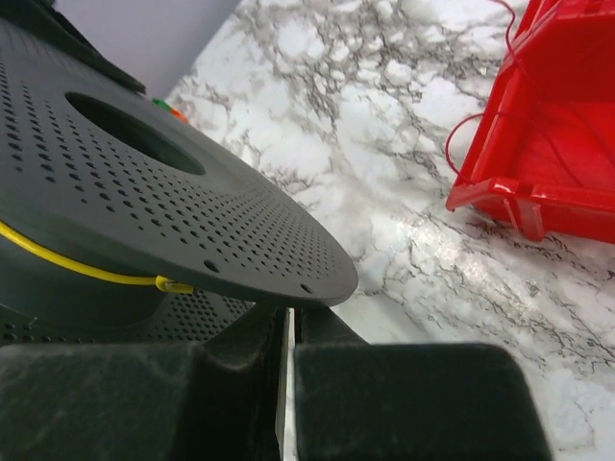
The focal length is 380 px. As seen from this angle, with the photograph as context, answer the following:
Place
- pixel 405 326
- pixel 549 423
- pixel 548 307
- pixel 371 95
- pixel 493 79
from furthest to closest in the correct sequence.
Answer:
pixel 371 95
pixel 493 79
pixel 405 326
pixel 548 307
pixel 549 423

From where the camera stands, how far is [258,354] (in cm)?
7.2

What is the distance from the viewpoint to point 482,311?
258mm

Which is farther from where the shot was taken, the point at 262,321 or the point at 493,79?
the point at 493,79

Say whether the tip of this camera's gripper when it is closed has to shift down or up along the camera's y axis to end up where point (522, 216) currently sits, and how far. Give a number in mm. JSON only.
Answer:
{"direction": "up", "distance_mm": 29}

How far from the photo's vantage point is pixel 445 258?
0.28 metres

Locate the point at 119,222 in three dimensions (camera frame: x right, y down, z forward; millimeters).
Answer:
(-40, -2, 78)

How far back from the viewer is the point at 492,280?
262 millimetres

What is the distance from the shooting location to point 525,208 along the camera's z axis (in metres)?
0.20

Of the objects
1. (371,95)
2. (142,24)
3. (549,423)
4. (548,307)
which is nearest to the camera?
(549,423)

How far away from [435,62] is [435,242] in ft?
0.59

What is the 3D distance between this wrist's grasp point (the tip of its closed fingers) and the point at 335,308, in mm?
180

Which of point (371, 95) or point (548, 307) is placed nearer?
point (548, 307)

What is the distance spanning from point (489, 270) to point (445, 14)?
262 mm

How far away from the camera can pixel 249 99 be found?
503mm

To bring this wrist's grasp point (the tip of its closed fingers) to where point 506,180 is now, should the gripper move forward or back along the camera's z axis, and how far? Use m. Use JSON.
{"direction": "forward", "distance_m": 0.053}

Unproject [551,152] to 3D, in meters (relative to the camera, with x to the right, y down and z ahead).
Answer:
(0.172, -0.057, 0.267)

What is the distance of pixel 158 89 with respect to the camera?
0.65 meters

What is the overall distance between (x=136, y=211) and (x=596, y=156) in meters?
0.29

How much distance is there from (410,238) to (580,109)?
15.0 cm

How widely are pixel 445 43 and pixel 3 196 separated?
38.4 cm

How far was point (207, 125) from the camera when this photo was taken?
53.8 centimetres

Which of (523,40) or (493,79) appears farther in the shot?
(493,79)

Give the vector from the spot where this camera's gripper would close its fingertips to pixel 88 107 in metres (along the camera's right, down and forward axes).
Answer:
(-0.086, -0.072, 0.006)

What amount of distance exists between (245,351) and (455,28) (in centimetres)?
38.5

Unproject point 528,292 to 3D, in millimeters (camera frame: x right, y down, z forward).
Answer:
(144, 40, 247)

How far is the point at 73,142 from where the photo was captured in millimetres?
96
